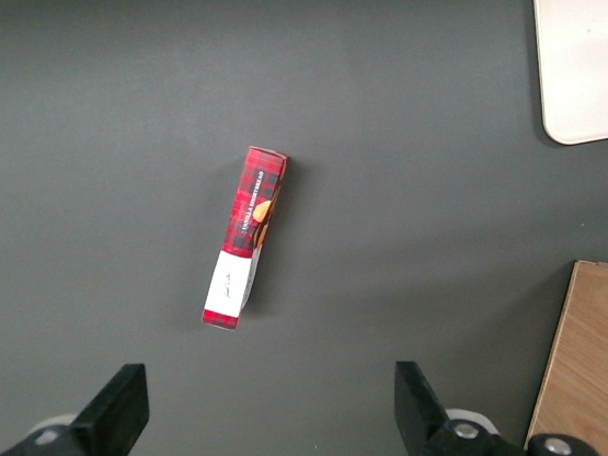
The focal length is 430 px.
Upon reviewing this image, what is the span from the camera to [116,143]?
53.6 cm

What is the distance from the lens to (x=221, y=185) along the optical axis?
1.785 ft

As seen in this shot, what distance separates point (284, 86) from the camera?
20.64 inches

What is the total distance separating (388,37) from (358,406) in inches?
19.28

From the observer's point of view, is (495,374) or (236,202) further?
(495,374)

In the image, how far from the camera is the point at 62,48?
518 millimetres

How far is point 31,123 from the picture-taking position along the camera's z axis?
1.750ft

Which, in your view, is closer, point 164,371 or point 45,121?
point 45,121

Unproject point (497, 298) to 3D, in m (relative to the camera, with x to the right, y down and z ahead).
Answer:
(0.260, 0.095, 0.570)

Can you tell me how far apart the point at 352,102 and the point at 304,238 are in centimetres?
18.2

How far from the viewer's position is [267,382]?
0.59m

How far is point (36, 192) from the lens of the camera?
0.55m

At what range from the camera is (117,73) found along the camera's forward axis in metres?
0.52

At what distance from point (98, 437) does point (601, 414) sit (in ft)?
1.83

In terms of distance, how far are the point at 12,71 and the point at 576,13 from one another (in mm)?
691

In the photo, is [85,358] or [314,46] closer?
[314,46]

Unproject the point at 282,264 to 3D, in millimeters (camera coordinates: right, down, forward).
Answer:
(-29, 49, 563)

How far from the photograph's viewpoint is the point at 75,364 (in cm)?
59.0

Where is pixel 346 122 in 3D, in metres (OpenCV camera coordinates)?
(0.053, -0.132, 0.531)

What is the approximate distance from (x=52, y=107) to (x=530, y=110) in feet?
1.97

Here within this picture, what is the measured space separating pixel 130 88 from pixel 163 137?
0.07 m
